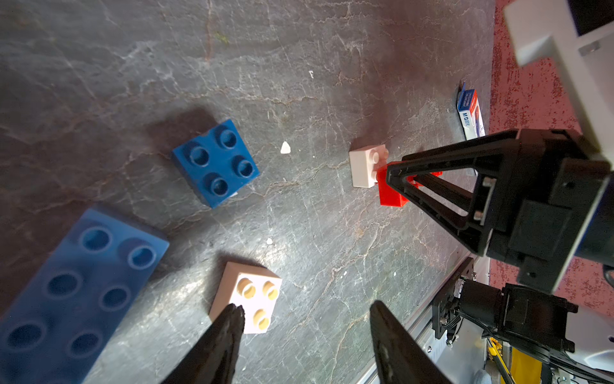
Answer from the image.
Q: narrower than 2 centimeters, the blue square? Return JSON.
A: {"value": false}
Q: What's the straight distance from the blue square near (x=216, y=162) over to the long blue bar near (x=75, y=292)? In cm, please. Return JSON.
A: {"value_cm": 6.7}
